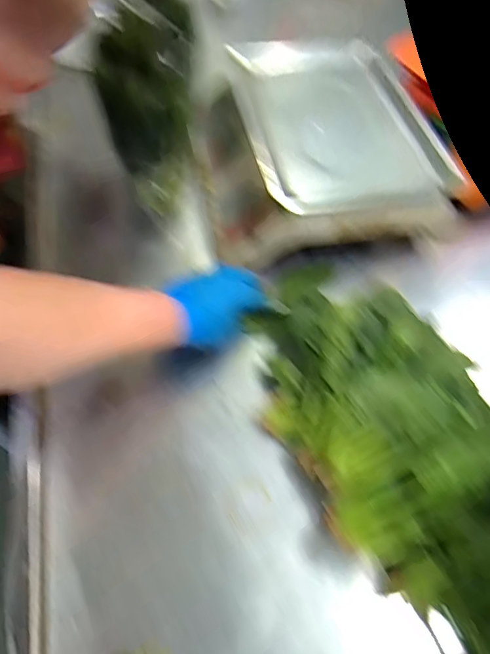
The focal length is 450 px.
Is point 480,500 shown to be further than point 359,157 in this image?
No

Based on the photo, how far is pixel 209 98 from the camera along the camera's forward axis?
0.72 meters

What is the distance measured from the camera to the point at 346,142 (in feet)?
1.91

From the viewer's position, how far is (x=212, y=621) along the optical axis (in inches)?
16.37

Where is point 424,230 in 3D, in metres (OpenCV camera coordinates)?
(0.246, -0.132, 0.615)

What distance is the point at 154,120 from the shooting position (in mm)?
540

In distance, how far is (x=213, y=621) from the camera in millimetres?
416

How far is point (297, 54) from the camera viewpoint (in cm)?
66.8

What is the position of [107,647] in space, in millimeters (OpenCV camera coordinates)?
(-124, 290, 406)

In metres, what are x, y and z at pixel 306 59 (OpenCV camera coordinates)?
(0.093, -0.400, 0.670)

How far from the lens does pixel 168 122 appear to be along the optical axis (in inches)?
21.58

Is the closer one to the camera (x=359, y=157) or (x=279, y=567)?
(x=279, y=567)

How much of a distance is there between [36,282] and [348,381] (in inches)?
11.58

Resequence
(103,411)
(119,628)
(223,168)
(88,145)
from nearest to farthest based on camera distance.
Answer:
1. (119,628)
2. (103,411)
3. (223,168)
4. (88,145)

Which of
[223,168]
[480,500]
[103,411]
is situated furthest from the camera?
[223,168]

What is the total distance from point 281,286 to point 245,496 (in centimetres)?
27.2

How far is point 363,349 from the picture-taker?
0.45 m

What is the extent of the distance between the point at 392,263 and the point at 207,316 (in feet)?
1.01

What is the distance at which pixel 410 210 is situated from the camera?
555 mm

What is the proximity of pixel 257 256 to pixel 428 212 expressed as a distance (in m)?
0.22

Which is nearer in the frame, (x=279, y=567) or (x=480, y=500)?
(x=480, y=500)

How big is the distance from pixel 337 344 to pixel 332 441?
0.10 metres

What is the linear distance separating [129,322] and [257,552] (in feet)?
0.85
